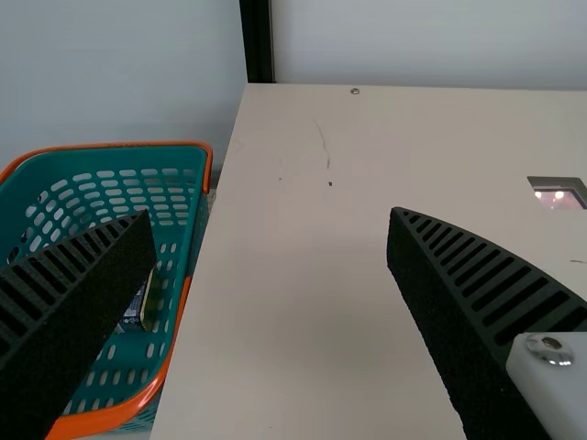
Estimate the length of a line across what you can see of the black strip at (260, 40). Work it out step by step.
Actual span ~ 3.9 cm
Edges: (244, 42), (271, 40)
Apparent span = sqrt((271 - 244)**2 + (42 - 40)**2) = 27 px
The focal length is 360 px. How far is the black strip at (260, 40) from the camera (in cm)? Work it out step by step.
Depth = focal length * actual span / apparent span = 360 * 3.9 / 27 = 52.0 cm
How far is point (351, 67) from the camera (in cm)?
57.8
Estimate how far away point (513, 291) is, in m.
0.080
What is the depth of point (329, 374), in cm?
27.2
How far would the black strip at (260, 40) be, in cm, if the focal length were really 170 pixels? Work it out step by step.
Depth = focal length * actual span / apparent span = 170 * 3.9 / 27 = 24.6 cm
